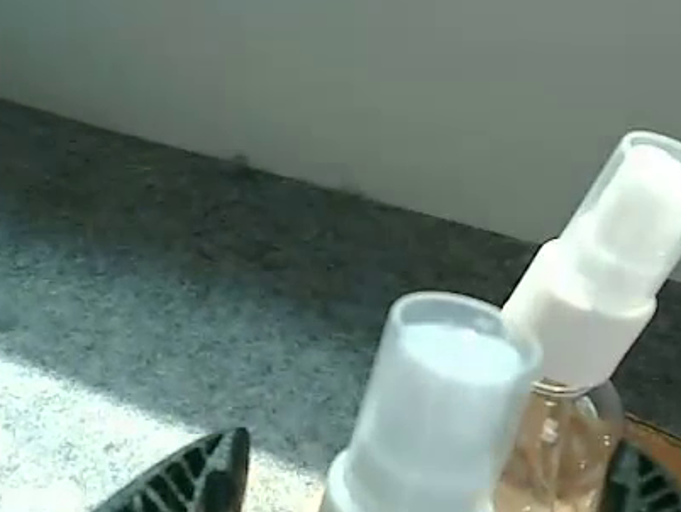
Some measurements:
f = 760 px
From the lens, pixel (49, 195) is about 36.8 cm away.
Relative to the camera, pixel (95, 300) sits at a depth of 30.9 cm.
Measured in 3D, the distance from pixel (95, 300) to pixel (16, 395) is 5.6 cm.
